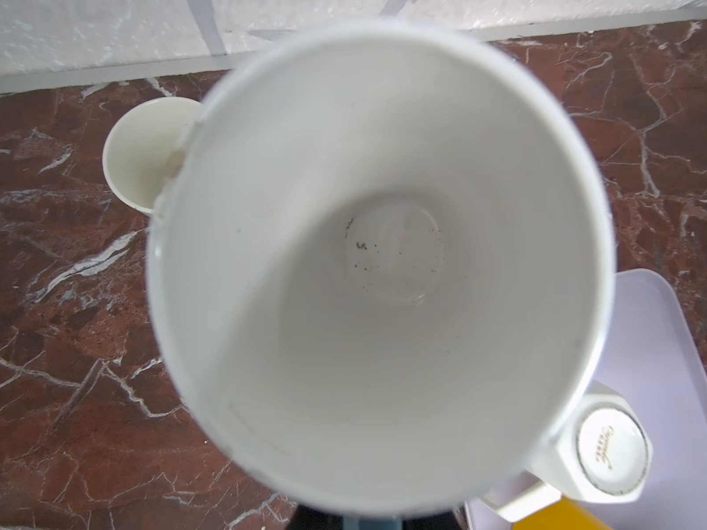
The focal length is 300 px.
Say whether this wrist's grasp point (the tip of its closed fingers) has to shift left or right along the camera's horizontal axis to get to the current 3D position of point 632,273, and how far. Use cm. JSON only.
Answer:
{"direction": "right", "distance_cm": 29.0}

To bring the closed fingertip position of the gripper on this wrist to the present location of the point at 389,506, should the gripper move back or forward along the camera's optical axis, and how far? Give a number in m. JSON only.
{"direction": "back", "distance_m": 0.043}

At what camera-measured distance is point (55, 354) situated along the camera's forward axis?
0.288 meters

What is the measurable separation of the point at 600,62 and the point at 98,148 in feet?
1.984

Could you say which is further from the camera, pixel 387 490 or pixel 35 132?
pixel 35 132

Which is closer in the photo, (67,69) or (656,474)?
(656,474)

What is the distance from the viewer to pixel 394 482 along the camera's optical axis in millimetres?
55

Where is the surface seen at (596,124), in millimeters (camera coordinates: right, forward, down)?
(303, 345, -163)

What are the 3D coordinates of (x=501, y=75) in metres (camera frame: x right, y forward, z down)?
(0.023, 0.044, -0.027)

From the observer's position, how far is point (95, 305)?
0.974ft

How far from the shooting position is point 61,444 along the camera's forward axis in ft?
0.896

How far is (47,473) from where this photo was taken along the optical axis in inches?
10.57

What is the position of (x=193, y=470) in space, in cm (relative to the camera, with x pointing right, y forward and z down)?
(-13.6, 26.9, 16.6)

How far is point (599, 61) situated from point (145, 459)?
2.138ft

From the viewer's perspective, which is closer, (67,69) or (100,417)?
(100,417)

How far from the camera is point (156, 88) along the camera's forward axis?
0.346 metres

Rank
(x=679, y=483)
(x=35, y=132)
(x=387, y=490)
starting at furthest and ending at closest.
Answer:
(x=35, y=132)
(x=679, y=483)
(x=387, y=490)

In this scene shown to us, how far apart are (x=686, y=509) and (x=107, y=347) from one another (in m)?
0.558

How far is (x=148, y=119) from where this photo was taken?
0.229 meters

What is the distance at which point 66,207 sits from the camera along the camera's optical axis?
0.316 metres

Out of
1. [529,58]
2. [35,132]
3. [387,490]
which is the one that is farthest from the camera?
[529,58]

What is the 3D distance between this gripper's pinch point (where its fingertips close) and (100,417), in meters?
0.300

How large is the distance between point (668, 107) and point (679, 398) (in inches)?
13.21

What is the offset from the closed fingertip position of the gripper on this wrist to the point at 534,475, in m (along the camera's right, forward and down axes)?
(0.123, 0.108, 0.089)

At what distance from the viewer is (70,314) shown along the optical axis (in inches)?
11.62

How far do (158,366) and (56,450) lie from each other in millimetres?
96

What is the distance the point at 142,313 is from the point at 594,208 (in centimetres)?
34.8
